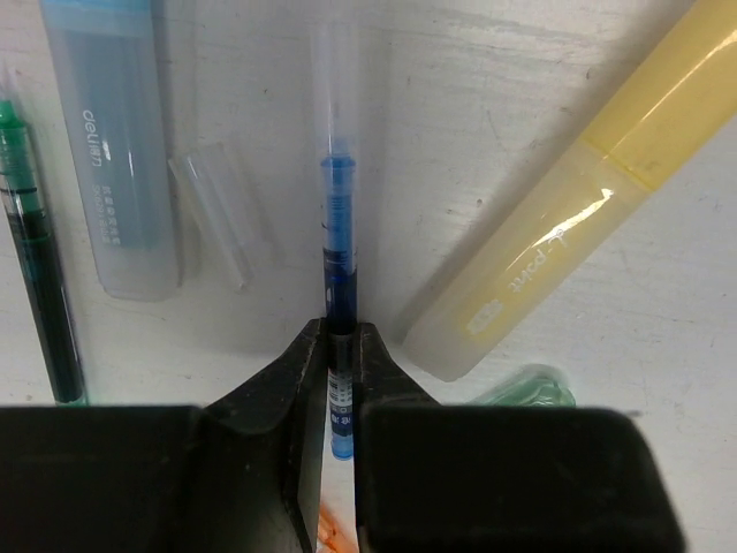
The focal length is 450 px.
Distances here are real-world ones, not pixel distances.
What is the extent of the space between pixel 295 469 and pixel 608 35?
11.9 cm

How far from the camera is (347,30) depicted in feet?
0.364

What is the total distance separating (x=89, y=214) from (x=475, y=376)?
0.130 m

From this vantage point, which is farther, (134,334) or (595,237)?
(134,334)

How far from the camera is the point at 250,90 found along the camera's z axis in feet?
0.389

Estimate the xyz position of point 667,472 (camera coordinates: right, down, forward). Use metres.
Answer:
(0.118, 0.074, 0.172)

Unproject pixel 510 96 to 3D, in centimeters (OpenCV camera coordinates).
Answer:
(3.9, -4.7, 11.6)

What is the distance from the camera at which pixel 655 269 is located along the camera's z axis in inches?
5.30

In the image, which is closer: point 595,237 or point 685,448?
point 595,237

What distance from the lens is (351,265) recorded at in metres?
0.131

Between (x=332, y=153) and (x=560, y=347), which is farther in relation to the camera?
(x=560, y=347)

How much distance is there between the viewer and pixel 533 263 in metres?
0.122

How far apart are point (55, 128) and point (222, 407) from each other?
0.335ft

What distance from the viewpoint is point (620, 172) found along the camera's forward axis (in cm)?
10.7

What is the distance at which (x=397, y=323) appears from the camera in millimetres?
148

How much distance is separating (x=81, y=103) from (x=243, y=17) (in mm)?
45

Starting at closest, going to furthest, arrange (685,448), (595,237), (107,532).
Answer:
(107,532)
(595,237)
(685,448)

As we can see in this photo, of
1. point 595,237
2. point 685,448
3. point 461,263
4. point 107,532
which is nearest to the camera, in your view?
point 107,532

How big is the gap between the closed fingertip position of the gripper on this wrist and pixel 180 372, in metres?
0.064

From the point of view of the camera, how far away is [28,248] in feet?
0.446

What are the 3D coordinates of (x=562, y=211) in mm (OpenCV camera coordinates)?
(51, -18, 114)

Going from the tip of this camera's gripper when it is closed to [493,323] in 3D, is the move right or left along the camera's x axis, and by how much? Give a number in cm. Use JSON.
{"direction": "right", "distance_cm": 4.4}

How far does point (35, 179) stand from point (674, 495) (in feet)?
0.827

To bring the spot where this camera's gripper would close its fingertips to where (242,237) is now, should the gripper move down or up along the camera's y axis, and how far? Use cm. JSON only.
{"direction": "up", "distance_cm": 3.0}

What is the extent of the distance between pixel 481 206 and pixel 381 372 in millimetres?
60

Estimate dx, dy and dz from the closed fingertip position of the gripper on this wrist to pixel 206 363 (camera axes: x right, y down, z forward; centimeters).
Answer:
(-4.9, 1.3, 1.1)

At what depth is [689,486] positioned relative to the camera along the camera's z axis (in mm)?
174
